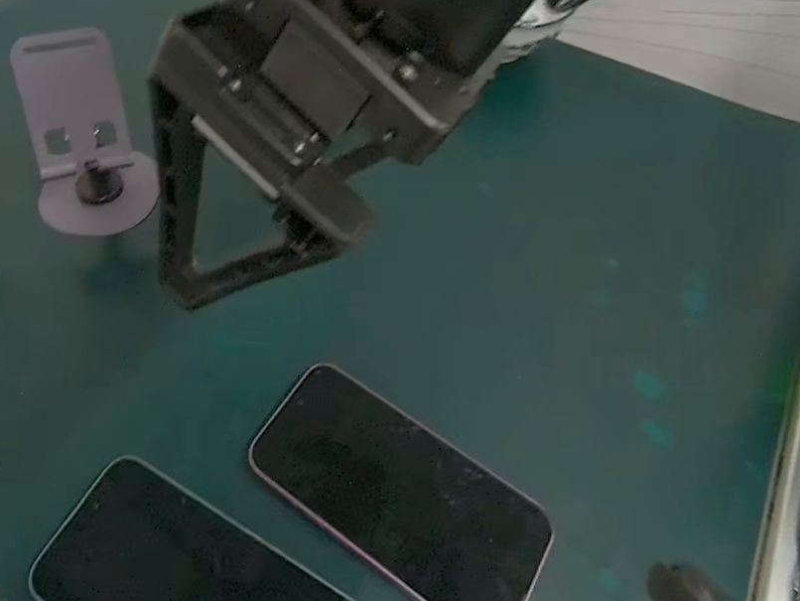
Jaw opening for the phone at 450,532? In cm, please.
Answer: 7.2
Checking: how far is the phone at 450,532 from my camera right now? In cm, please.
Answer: 32.8
